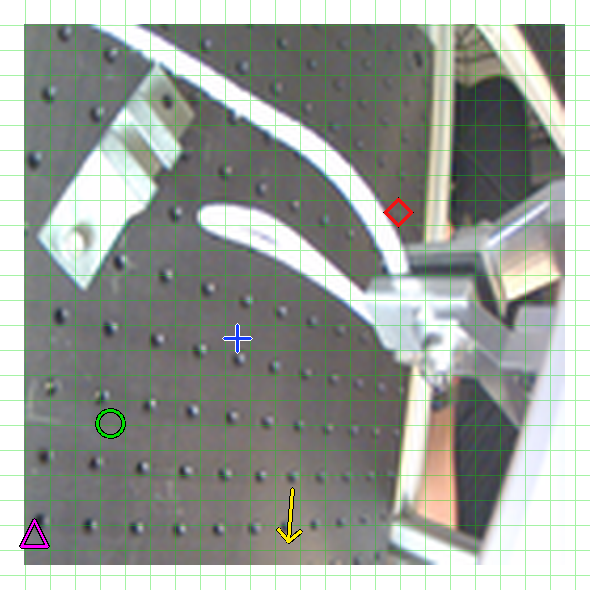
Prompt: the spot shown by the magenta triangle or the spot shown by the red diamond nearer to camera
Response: The nearer one is the spot shown by the magenta triangle.

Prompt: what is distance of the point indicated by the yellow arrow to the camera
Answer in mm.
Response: I'd estimate 273 mm.

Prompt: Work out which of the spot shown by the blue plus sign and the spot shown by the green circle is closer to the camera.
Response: That's the spot shown by the green circle.

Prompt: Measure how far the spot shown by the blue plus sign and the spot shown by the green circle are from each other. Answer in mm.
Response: roughly 80 mm

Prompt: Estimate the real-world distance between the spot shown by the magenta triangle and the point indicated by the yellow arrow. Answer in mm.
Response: That's roughly 157 mm.

